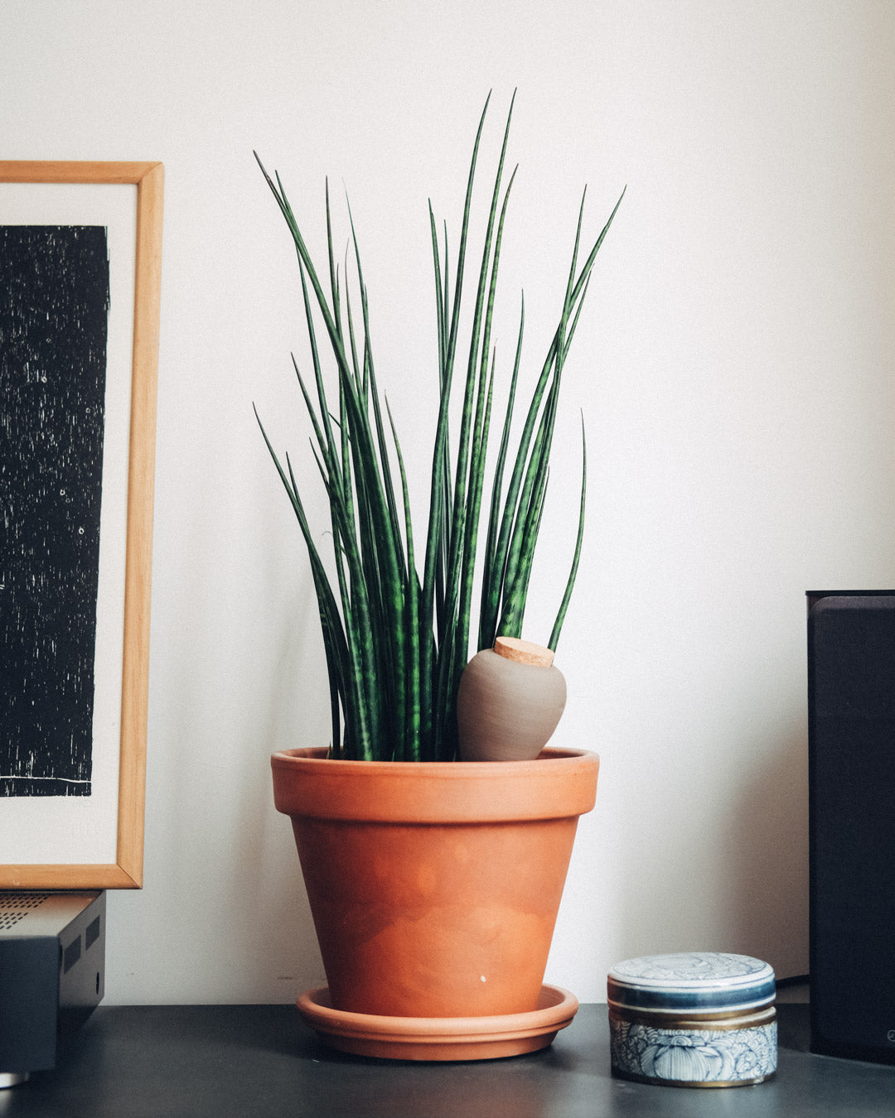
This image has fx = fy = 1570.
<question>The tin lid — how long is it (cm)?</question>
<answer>approximately 10.3 centimetres</answer>
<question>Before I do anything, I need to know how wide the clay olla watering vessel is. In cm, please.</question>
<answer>approximately 6.9 centimetres</answer>
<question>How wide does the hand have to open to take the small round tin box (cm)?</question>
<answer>approximately 10.3 centimetres</answer>
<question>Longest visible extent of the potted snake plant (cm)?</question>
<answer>approximately 63.4 centimetres</answer>
